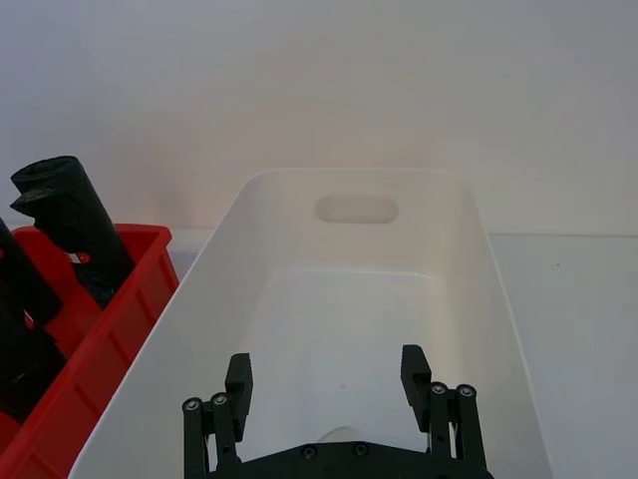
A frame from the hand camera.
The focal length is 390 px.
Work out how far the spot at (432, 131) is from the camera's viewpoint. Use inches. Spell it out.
fifteen inches

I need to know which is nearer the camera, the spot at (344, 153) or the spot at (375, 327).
the spot at (375, 327)

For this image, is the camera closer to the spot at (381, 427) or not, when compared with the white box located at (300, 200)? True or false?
true

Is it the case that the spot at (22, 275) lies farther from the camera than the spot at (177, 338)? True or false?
true

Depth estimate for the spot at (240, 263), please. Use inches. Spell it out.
thirteen inches

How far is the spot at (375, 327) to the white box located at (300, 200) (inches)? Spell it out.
five inches

